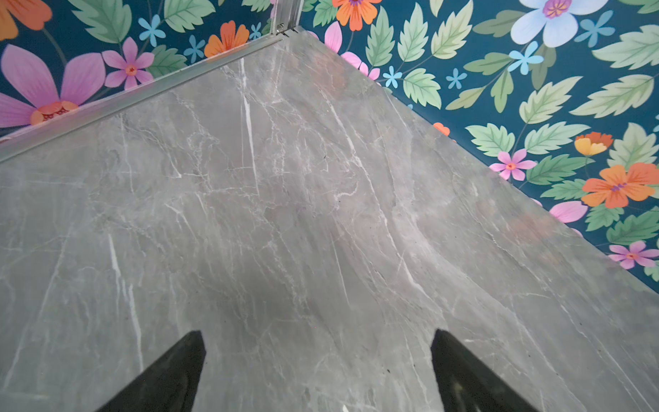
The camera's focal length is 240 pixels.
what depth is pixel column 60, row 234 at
Close to 15.9 centimeters.
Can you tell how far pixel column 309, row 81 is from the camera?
Looks like 35.5 centimeters.
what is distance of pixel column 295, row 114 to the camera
I'd estimate 30.7 centimeters.
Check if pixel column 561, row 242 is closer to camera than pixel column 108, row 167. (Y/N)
N
